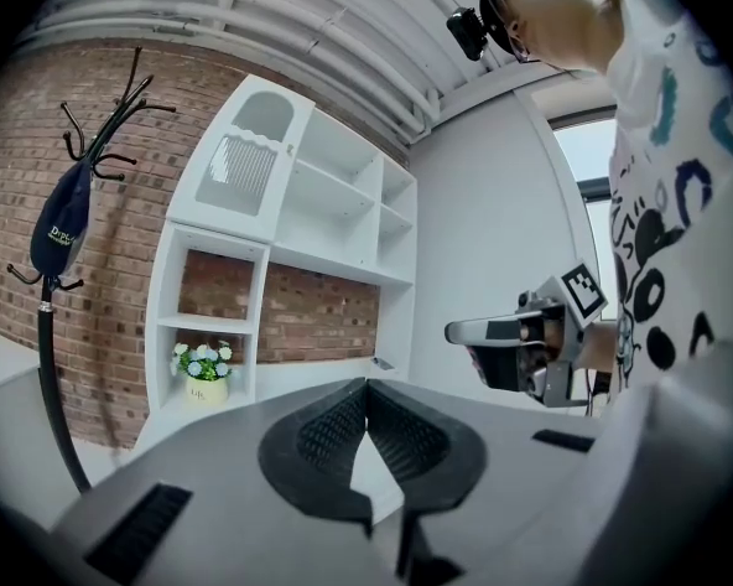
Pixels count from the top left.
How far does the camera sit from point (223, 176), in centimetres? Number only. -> 40.0
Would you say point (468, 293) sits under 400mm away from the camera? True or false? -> False.
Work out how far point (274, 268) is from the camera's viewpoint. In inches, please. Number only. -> 31.2
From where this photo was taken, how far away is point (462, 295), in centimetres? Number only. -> 106.6
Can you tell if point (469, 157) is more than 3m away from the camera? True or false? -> False.
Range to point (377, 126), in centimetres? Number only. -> 126.3
